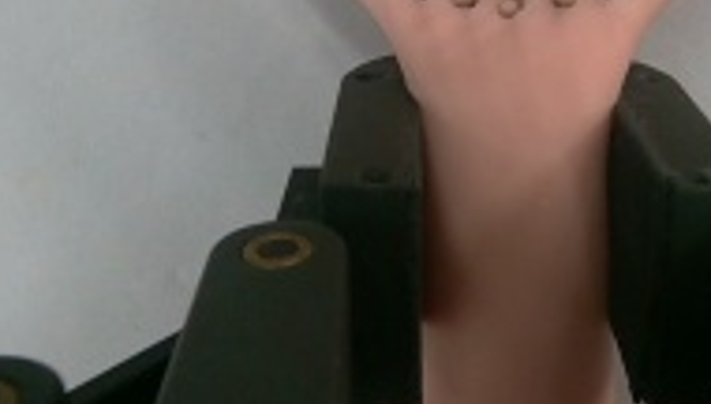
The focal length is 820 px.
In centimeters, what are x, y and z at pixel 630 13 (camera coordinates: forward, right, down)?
(8.6, 3.0, -2.1)

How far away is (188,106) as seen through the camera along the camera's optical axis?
0.116 m

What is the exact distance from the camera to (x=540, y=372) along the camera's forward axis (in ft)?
0.303

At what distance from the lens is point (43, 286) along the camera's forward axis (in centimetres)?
12.4

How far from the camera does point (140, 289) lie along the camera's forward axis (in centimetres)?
12.2

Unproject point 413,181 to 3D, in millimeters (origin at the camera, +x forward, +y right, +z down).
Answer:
(78, 6, -2)

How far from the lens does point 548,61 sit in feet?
0.284

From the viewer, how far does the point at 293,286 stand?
7.1 cm

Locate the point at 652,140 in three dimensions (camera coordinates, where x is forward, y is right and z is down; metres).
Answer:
(0.080, 0.031, -0.006)

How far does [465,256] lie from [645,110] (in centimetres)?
2.6

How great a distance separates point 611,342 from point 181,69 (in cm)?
6.8

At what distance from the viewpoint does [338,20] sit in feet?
0.362

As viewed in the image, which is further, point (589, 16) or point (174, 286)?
point (174, 286)

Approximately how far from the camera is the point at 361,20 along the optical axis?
10.8cm

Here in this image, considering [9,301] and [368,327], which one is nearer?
[368,327]

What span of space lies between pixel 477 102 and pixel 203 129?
0.044m

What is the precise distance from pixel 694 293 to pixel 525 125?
25mm

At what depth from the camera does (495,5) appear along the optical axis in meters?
0.087

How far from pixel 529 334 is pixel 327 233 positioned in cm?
2.9

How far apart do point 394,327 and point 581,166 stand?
0.028 meters

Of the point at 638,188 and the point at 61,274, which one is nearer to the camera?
the point at 638,188
